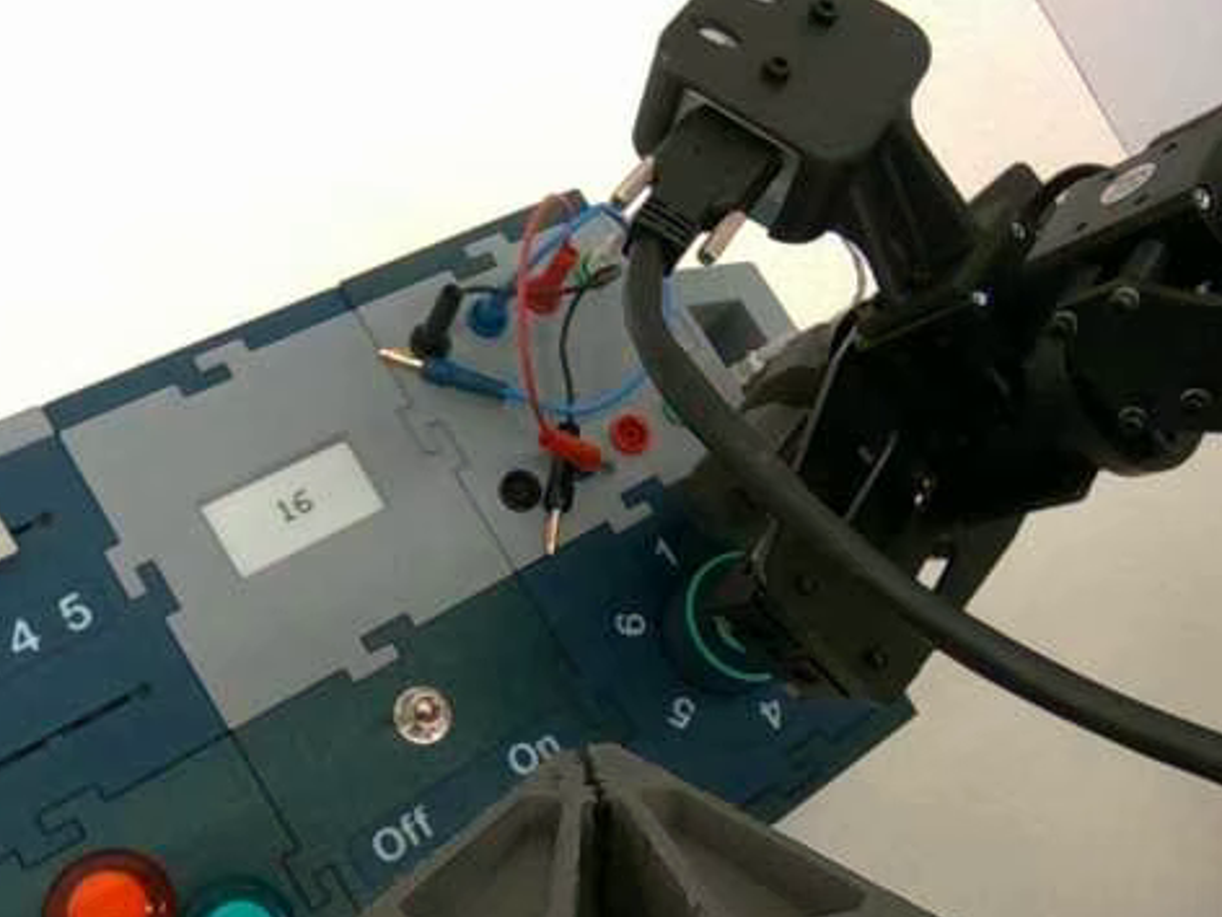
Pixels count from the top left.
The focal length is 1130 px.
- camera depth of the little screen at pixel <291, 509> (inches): 13.3
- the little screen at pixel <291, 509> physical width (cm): 2.6
